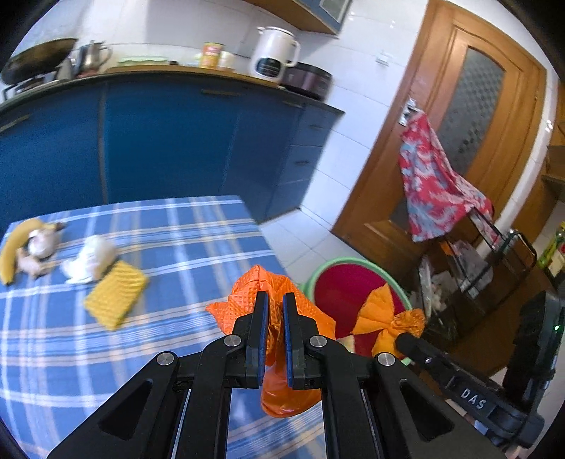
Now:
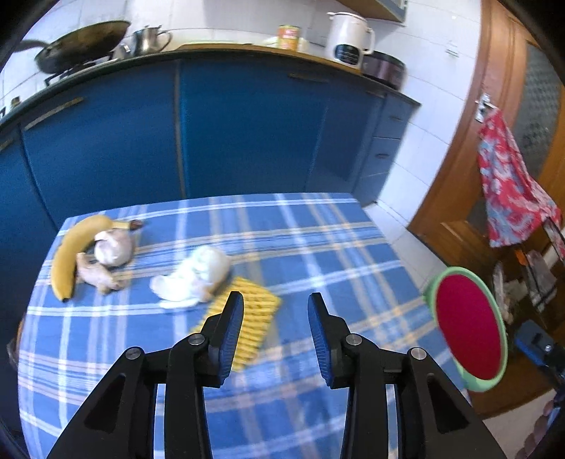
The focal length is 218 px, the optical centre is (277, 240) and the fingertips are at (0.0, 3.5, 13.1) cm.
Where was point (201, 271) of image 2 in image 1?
[91, 255]
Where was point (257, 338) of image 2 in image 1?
[125, 305]
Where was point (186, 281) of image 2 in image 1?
[83, 263]
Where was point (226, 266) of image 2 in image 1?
[112, 253]
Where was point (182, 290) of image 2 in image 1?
[80, 270]
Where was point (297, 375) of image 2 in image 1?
[156, 337]
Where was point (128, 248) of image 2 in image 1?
[52, 243]
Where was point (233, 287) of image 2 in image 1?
[115, 269]
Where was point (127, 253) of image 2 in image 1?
[51, 246]
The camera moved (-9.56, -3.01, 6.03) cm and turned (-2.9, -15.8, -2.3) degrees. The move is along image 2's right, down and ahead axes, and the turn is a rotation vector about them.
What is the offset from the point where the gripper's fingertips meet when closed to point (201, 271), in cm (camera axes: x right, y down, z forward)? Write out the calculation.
Same point in image 1: (91, 255)
Lens distortion: significant, but it mostly cancels in the depth
Without the rotation = (91, 255) rotated by (2.9, 15.8, 2.3) degrees = (177, 237)
Disparity in y = 237 − 271 = -34 px
Pixels from centre = 237 − 240 = -3 px
Depth = (focal length × move down − pixels from centre × move ahead) / disparity = (218 × (-3.01) − (-3) × 6.03) / (-34) = (-656.18 − (-18.09)) / (-34) = -638.09 / (-34) = 18.8 cm
Right of the camera ≈ -6.9 cm
Down from the camera ≈ 2.8 cm
From the fingertips = (right, down, depth) − fingertips = (-6.9, 2.8, 18.8) − (0.0, 3.5, 13.1) = (-6.9, -0.7, 5.7) cm
Between the fingers? no
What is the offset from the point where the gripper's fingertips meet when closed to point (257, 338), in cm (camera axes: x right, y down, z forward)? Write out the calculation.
Same point in image 1: (125, 305)
Lens distortion: too large to triangulate
Estimated depth ≈ 17.7 cm
Right of the camera ≈ -1.8 cm
Down from the camera ≈ 8.5 cm
From the fingertips = (right, down, depth) − fingertips = (-1.8, 8.5, 17.7) − (0.0, 3.5, 13.1) = (-1.8, 5.0, 4.6) cm
Between the fingers? no
